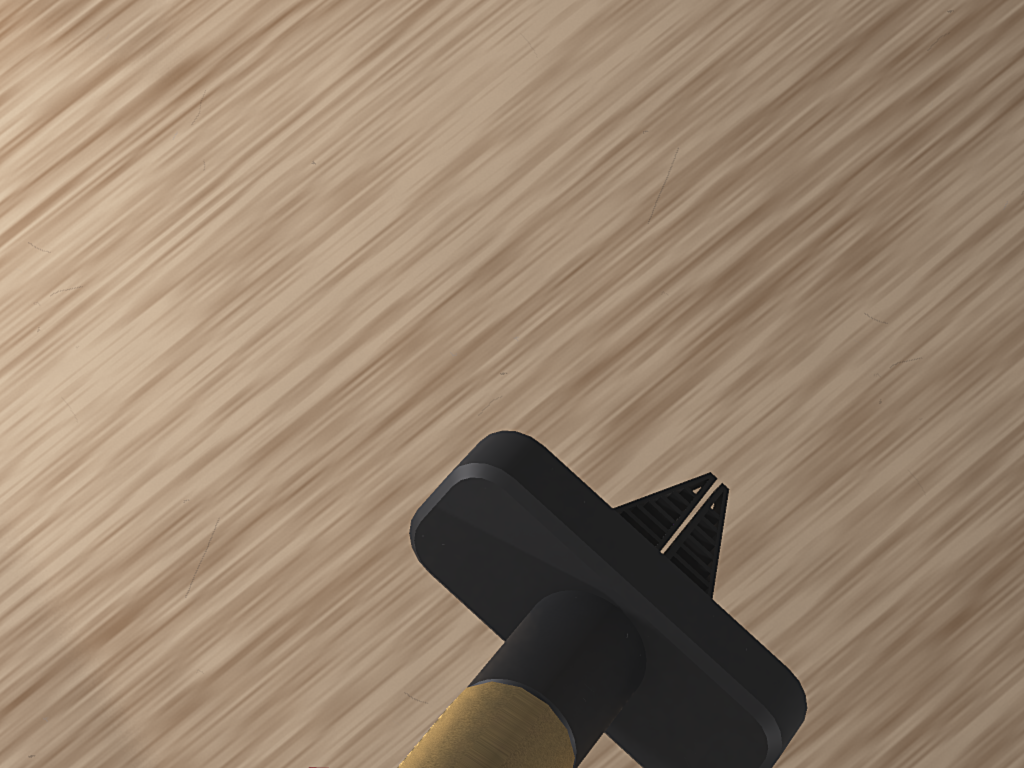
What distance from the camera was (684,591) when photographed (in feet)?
3.577

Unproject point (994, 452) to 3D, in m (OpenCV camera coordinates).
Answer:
(0.194, 0.027, 1.368)

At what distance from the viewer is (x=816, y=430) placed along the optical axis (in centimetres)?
137.0

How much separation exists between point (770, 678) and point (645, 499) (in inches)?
3.47

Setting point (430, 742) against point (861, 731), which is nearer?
point (430, 742)

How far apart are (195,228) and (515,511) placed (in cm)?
35.4

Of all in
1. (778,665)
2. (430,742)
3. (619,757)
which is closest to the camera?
(430,742)

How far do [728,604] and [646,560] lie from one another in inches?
10.59

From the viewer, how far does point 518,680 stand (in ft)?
3.392

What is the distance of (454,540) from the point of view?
109.5 cm

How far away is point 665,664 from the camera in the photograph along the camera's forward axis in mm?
1082

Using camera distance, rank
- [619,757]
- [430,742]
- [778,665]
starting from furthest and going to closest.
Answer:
[619,757] > [778,665] > [430,742]

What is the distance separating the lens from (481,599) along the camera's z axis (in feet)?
3.613

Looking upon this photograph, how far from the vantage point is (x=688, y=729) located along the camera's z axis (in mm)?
1089

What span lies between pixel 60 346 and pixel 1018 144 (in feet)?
1.313

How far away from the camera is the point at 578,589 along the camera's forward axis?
1.083 metres

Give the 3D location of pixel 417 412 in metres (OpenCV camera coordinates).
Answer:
(-0.038, 0.011, 1.373)

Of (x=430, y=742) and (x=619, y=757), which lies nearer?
(x=430, y=742)

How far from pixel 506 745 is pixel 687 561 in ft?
0.503

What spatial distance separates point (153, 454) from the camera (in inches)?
53.90

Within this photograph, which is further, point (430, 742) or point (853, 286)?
point (853, 286)

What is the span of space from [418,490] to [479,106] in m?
0.164

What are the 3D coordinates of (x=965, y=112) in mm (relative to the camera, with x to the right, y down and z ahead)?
(187, -112, 1403)
